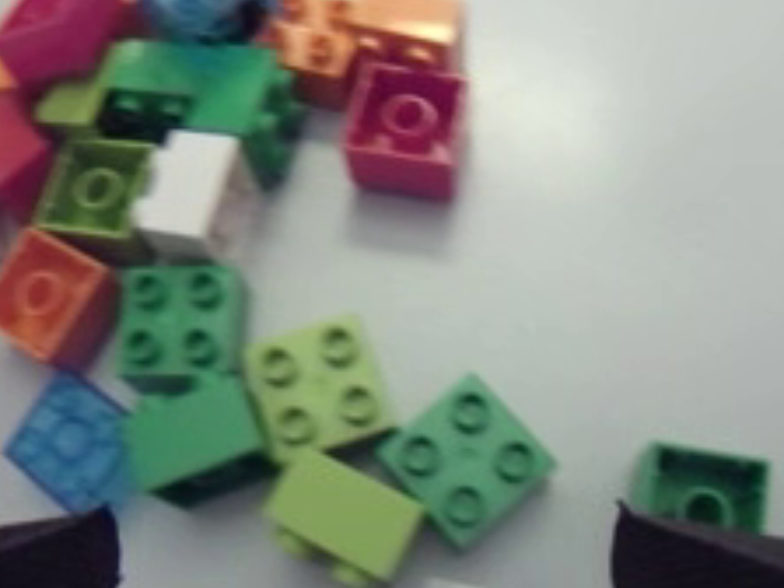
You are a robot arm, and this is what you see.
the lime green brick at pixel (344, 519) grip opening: 0.8 inches
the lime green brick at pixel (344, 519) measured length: 1.3 inches
